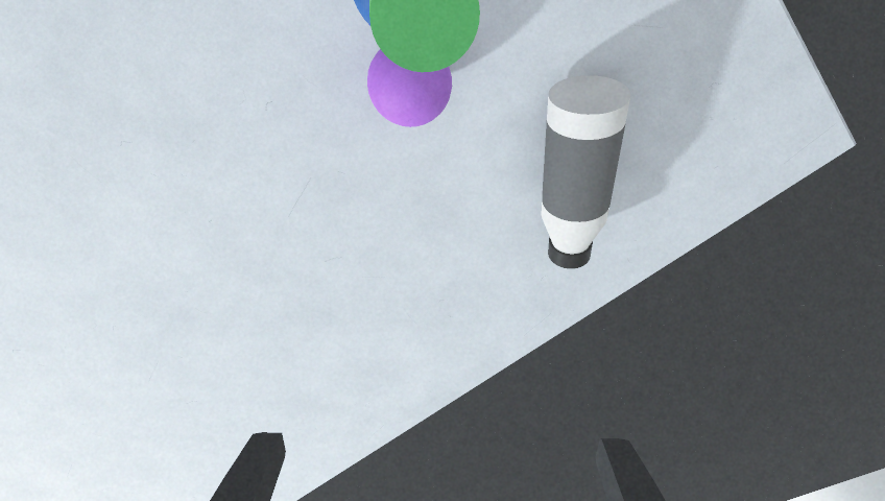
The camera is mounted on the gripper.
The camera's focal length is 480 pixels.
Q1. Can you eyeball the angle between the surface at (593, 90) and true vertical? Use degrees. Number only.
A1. 0

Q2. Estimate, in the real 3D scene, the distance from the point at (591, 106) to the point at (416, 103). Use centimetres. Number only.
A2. 9.2

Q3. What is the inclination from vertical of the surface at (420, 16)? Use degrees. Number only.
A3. 90

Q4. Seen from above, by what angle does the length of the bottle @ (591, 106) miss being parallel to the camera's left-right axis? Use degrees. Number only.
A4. 84

